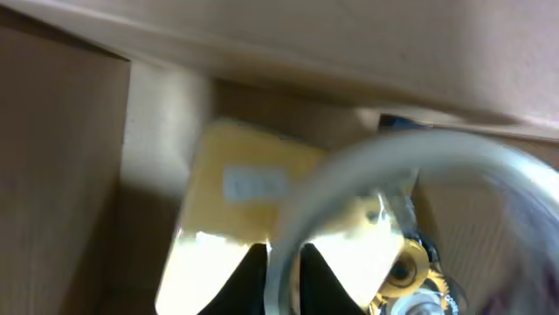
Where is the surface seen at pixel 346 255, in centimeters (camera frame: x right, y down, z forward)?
(2.4, 3.6, 10.6)

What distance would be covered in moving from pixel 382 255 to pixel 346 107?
0.272ft

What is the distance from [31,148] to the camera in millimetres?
78

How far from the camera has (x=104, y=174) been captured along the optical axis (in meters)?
0.129

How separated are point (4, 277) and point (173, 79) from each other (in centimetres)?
10.0

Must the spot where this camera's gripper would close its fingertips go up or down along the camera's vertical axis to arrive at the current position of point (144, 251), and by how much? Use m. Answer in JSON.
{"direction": "down", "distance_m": 0.020}

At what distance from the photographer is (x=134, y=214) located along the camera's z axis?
15.5cm

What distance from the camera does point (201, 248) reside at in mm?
101

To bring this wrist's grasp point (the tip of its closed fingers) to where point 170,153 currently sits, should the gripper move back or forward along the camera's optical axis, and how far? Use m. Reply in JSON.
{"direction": "forward", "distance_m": 0.056}

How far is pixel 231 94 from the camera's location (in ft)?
0.492

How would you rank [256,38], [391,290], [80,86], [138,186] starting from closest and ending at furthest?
[256,38] < [80,86] < [391,290] < [138,186]

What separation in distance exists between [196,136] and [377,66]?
0.113 meters

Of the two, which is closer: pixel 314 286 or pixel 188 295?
pixel 314 286

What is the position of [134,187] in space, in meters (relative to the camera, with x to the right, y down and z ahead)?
(-0.079, 0.016, 0.152)

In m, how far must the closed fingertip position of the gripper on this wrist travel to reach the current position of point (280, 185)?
0.025

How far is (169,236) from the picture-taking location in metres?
0.162

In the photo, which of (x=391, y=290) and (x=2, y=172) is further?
(x=391, y=290)

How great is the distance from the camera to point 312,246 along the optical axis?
88mm

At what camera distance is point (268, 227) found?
0.101m

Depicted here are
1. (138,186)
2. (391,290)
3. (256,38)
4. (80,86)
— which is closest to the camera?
(256,38)

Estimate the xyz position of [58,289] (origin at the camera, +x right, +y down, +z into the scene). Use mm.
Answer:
(-83, 48, 104)

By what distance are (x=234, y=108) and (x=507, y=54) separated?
116mm

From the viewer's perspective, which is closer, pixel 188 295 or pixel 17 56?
pixel 17 56

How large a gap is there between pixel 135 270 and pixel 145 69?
113 mm

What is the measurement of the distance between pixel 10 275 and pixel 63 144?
0.040m

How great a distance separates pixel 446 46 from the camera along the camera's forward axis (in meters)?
0.065

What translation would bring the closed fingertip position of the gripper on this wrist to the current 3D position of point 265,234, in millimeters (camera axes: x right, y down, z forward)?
(-5, -7, 6)
